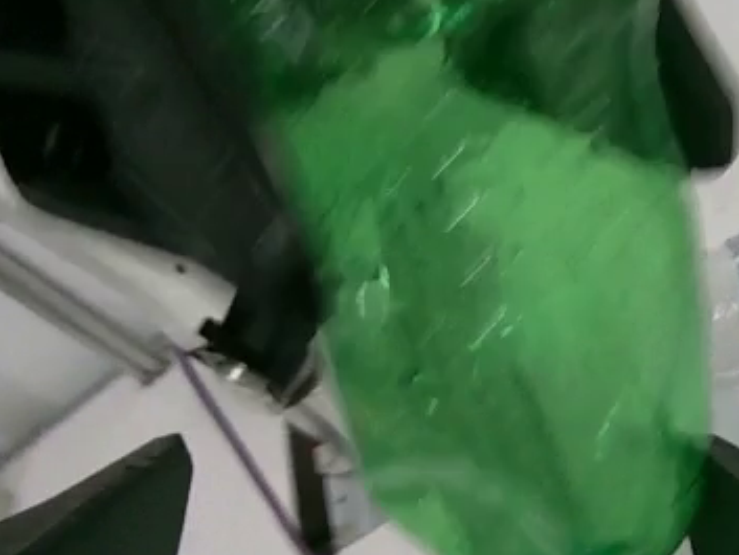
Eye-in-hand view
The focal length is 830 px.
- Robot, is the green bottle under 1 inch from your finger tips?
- Nope.
